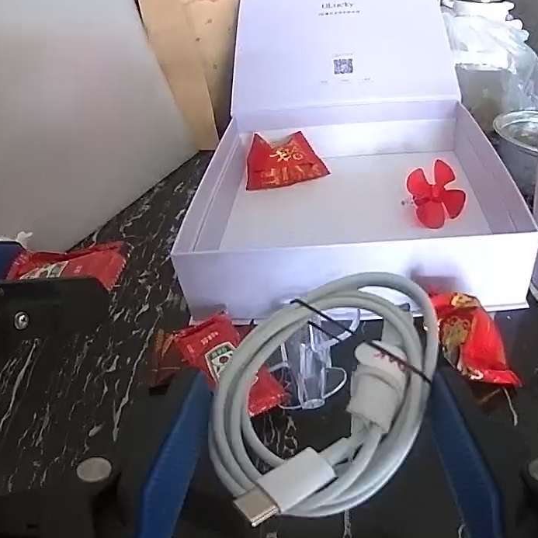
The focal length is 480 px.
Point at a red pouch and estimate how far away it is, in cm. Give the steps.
Position in the image: (287, 163)
Edges: (247, 162), (318, 158)
Size in the image = sqrt((318 - 247)^2 + (162 - 158)^2) = 71 px
Real size: about 6.6 cm
Distance from the camera = focal length * real size / size in the image = 480 * 6.6 / 71 = 44.6 cm
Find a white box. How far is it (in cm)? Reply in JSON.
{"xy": [343, 57], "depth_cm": 45.4}
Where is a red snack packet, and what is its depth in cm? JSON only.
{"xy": [473, 345], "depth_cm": 22.7}
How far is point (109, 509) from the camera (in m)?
0.065
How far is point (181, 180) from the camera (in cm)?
47.9
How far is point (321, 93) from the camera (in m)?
0.444
